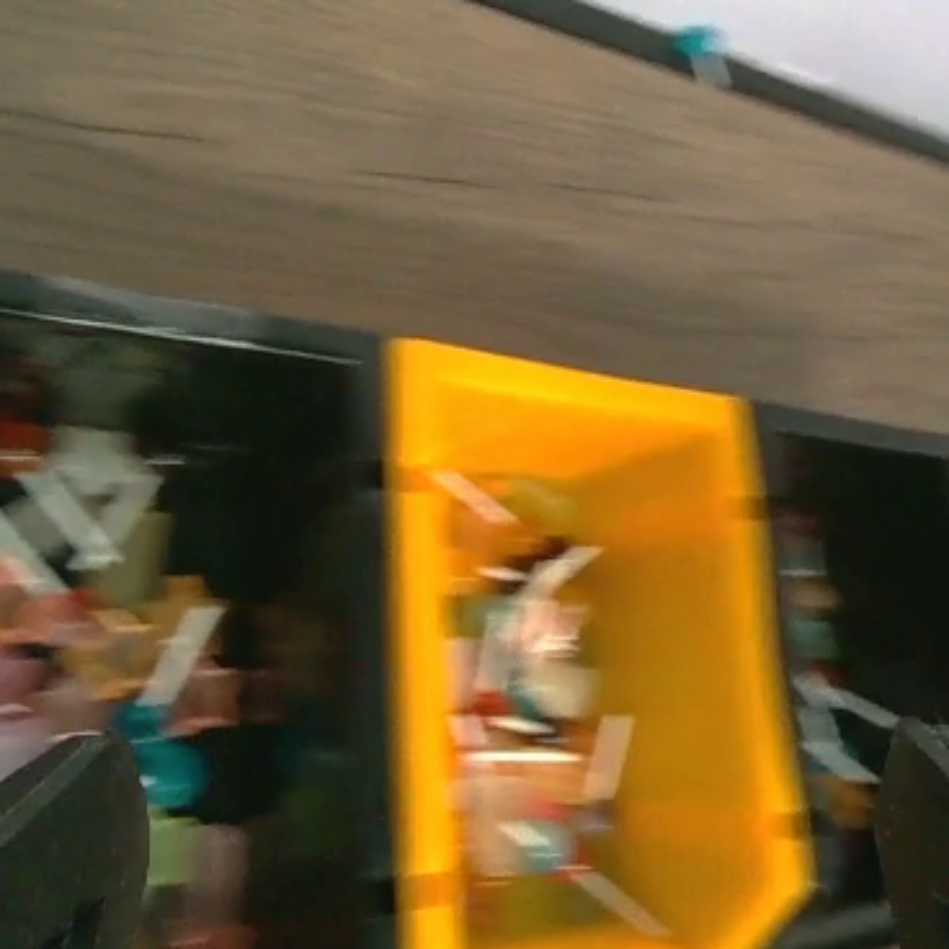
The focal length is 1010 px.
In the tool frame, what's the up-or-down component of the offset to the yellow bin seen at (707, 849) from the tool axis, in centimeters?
down: 16.2
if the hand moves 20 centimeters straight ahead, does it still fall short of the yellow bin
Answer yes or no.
No.
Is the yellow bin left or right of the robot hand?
right
